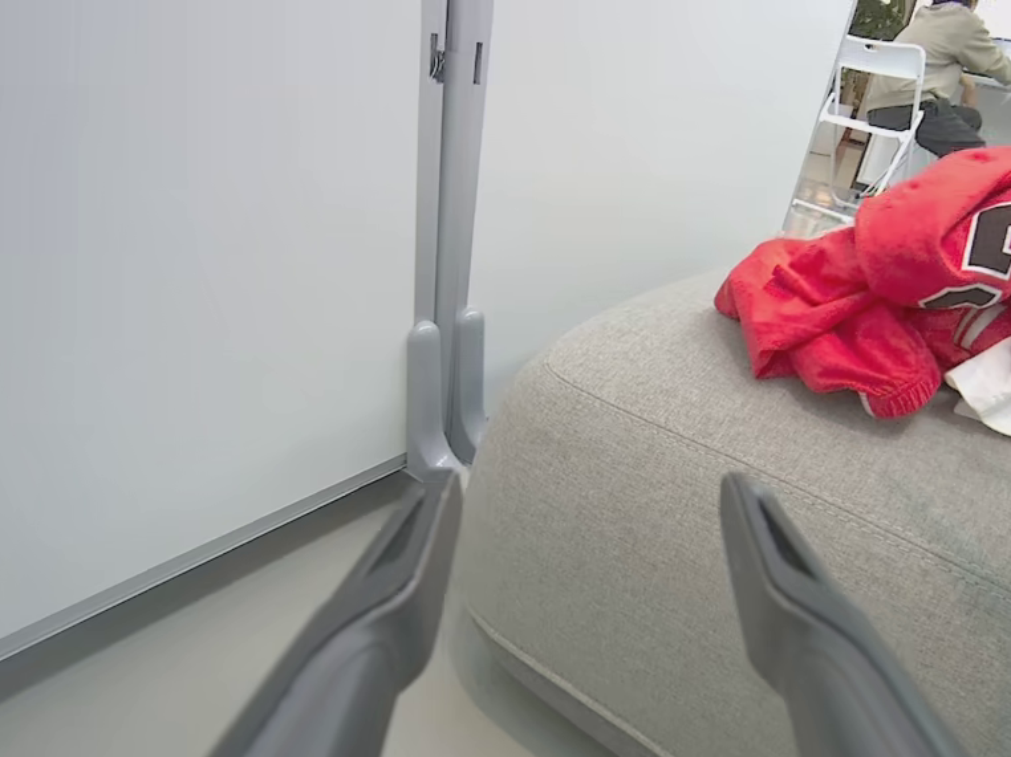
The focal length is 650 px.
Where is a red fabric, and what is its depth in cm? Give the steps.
Pixel: (821, 296)
Opposite edges: (889, 191), (946, 369)
Apparent size = √((946 − 889)² + (369 − 191)²) = 187 px
Real size ≈ 11.0 cm
Distance from the camera = focal length × real size / apparent size = 650 × 11.0 / 187 = 38.2 cm
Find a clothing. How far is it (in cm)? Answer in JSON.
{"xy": [970, 55], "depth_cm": 280.4}
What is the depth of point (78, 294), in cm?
41.7
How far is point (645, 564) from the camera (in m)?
0.39
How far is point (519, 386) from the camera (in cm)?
45.9
